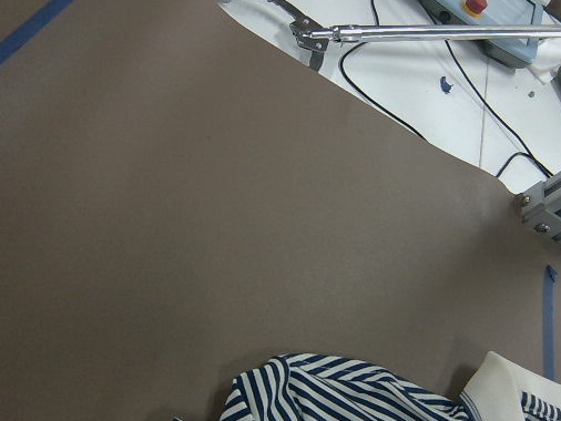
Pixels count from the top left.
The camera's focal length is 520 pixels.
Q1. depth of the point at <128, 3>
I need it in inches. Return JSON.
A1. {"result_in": 14.0}

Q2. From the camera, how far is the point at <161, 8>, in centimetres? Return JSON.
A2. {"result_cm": 36.6}

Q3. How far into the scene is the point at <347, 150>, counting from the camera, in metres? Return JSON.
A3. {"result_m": 0.374}

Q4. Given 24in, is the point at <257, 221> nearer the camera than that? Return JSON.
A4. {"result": true}

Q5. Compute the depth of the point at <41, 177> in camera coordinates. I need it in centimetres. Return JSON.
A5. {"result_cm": 26.5}

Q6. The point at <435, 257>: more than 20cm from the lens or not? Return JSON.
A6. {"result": true}

